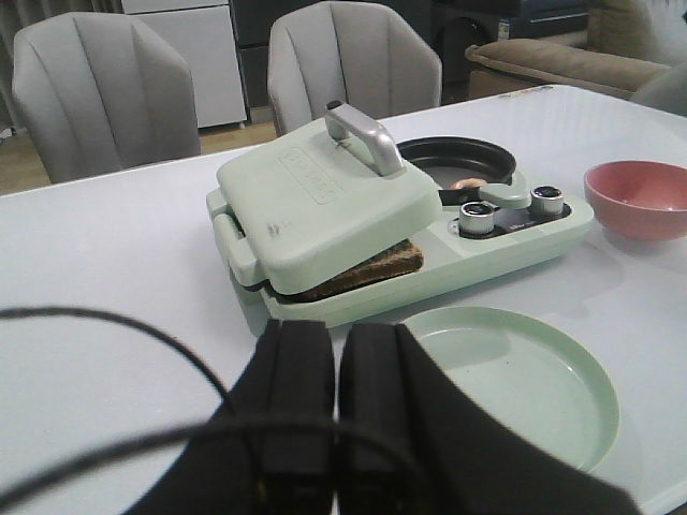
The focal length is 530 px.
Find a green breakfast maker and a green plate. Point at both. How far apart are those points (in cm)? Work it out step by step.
Green breakfast maker: at (408, 232), depth: about 44.2 cm
Green plate: at (505, 386), depth: about 41.4 cm
Difference in the image plane: about 14.1 cm
Depth difference = 44.2 - 41.4 = 2.8 cm
Total distance = sqrt(difference in the image plane^2 + depth difference^2) = sqrt(14.1^2 + 2.8^2) = 14.4 cm
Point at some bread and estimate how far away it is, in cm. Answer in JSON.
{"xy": [364, 271], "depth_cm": 44.4}
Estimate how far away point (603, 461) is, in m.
0.339
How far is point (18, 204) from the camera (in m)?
0.781
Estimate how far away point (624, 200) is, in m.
0.623
